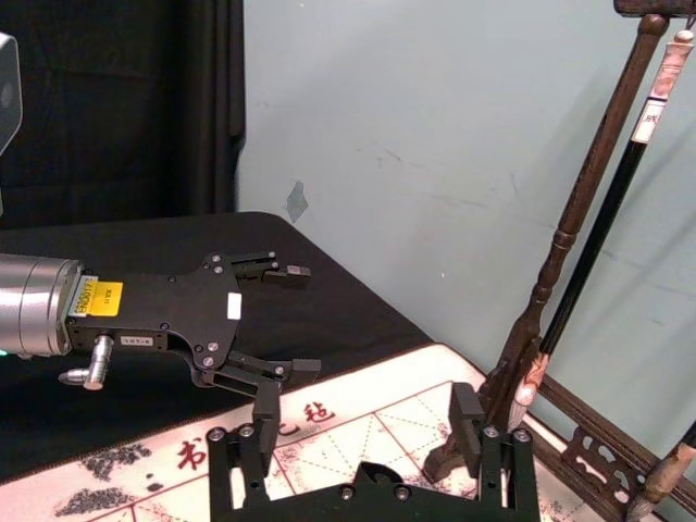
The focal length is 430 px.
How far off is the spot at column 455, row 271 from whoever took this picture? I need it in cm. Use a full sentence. The spot at column 455, row 271 has a depth from the camera of 46.8cm.
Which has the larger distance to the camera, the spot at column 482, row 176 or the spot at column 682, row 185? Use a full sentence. Given the spot at column 482, row 176 and the spot at column 682, row 185, the farther one from the lens is the spot at column 482, row 176.
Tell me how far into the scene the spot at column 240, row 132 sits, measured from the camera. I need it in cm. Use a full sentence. The depth at the spot at column 240, row 132 is 88.8cm.
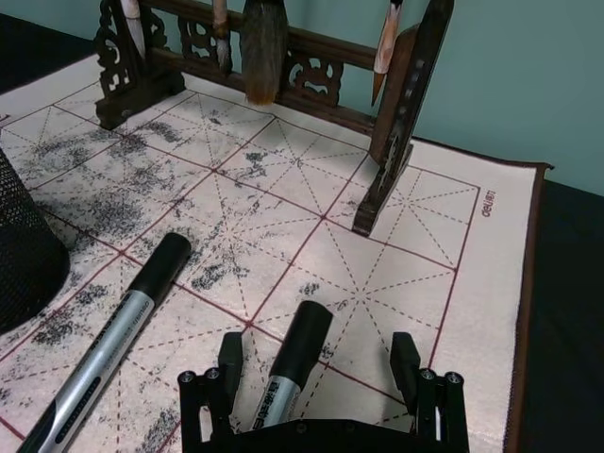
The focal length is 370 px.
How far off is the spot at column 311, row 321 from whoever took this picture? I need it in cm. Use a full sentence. The spot at column 311, row 321 has a depth from the camera of 19.5cm.
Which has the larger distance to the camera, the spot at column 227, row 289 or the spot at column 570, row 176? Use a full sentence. Given the spot at column 227, row 289 and the spot at column 570, row 176, the farther one from the lens is the spot at column 570, row 176.
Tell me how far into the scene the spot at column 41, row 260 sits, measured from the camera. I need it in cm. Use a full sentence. The depth at the spot at column 41, row 260 is 20.3cm.
